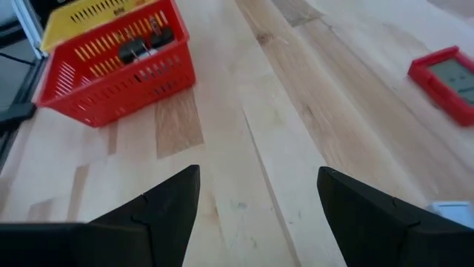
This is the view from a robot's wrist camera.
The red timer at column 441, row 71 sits 183 mm from the camera.
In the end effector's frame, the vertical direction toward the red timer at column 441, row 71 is up.
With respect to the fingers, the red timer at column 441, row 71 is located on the right.
